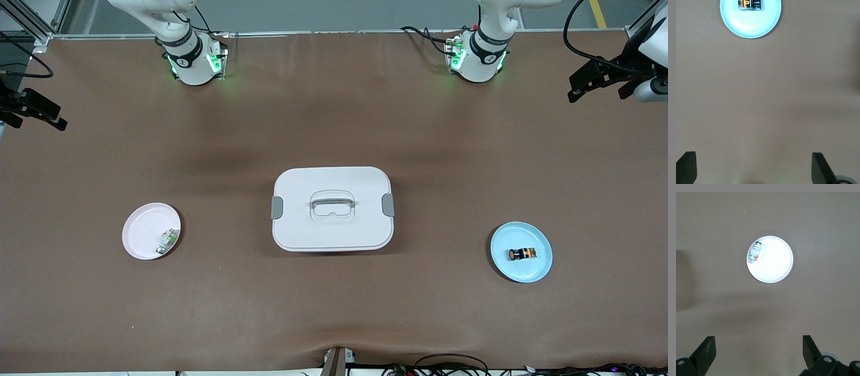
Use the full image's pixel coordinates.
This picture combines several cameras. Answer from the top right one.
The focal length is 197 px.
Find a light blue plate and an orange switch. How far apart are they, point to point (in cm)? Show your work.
Light blue plate: at (737, 23), depth ≈ 60.7 cm
Orange switch: at (748, 2), depth ≈ 56.7 cm
Offset across the image ≈ 6.2 cm
Depth offset = 60.7 - 56.7 = 4.0 cm
Straight-line distance = √(offset across the image² + depth offset²) = √(6.2² + 4.0²) = 7.4 cm
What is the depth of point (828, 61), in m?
0.627
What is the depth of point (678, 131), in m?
0.696
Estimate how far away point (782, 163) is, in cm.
70.6
